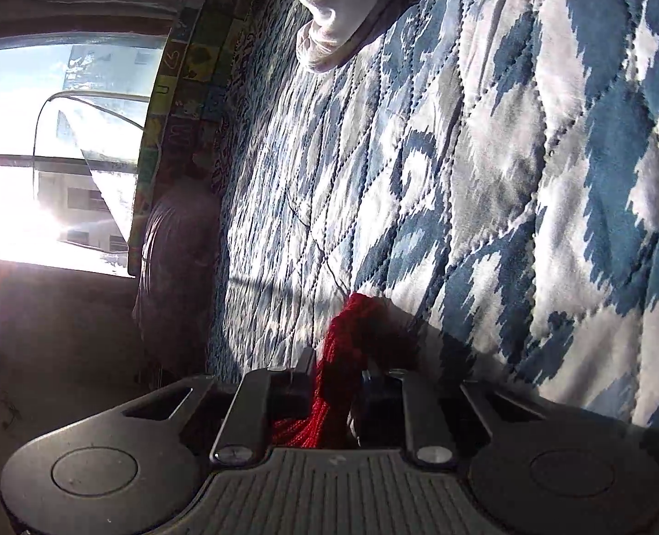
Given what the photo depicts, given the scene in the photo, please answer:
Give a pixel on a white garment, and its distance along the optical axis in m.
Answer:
(329, 20), 0.206 m

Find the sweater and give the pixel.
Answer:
[351,327]

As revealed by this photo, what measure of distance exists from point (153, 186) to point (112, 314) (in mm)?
858

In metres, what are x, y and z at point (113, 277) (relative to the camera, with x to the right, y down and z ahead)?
(-1.217, 0.051, 1.645)

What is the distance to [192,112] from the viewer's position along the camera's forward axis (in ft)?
4.47

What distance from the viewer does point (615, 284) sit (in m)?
0.07

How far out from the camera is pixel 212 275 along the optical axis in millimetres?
1155

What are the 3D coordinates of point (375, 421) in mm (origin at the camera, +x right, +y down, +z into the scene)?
(14, 45, 93)

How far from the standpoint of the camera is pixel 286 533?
3.8 cm

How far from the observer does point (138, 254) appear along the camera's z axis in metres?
1.58

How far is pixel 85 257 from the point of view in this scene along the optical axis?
5.167ft

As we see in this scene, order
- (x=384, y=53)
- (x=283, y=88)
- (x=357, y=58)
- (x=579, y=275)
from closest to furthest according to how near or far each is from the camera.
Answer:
(x=579, y=275) → (x=384, y=53) → (x=357, y=58) → (x=283, y=88)

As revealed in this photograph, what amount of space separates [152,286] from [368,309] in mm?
1183

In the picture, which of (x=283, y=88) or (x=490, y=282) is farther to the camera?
(x=283, y=88)

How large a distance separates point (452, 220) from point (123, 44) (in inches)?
69.89

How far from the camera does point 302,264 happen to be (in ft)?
0.95

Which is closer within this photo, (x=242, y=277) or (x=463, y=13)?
(x=463, y=13)

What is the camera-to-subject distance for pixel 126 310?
175.5 cm

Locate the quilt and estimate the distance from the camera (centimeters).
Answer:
(522, 148), 10.0 centimeters

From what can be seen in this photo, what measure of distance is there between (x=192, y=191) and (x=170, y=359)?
686 mm
